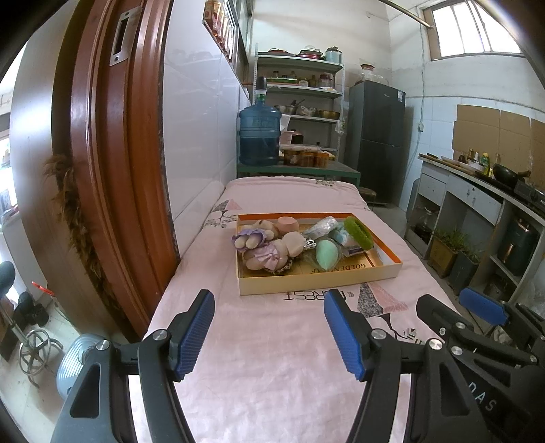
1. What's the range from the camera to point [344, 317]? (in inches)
It's 3.4 in away.
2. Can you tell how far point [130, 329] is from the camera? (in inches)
Around 16.7 in.
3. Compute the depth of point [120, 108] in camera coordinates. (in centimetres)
18.2 cm from the camera.
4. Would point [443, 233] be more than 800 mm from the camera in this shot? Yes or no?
yes
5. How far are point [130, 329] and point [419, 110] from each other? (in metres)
Straight line: 2.950 m.
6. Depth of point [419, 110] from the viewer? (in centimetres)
160.3 cm from the camera.
